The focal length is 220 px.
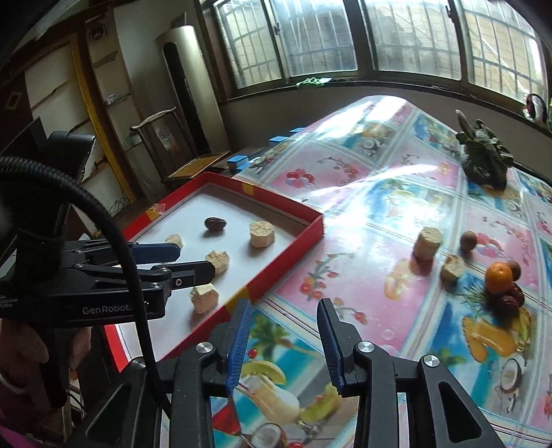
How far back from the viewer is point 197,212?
34.7cm

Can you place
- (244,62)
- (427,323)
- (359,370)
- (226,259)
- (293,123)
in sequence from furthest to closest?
1. (244,62)
2. (293,123)
3. (226,259)
4. (427,323)
5. (359,370)

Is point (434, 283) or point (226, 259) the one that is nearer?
point (434, 283)

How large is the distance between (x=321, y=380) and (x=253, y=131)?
1.93m

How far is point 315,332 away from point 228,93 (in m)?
2.18

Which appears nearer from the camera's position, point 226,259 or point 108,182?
point 226,259

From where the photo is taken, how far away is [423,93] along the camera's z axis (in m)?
0.84

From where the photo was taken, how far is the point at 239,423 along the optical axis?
0.369 ft

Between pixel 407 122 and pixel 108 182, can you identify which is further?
pixel 108 182

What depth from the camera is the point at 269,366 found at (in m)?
0.15

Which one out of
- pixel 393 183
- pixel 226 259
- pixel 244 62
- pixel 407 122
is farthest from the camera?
pixel 244 62

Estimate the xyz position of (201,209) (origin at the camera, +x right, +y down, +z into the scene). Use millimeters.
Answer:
(-120, -25, 349)

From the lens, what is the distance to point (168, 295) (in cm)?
11.3

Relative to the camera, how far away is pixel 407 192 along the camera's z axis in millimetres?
287

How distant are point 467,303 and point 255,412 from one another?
0.21 metres

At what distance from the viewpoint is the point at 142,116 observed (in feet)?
4.92

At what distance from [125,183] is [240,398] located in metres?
2.09

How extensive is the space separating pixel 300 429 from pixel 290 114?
169.0 cm

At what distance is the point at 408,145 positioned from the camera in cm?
37.4

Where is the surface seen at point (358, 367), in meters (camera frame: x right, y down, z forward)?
(0.029, 0.050, 0.063)

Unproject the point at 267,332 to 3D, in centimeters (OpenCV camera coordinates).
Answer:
(-0.8, 9.2, 17.5)

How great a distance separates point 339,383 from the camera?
0.191ft

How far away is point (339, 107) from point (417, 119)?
960mm
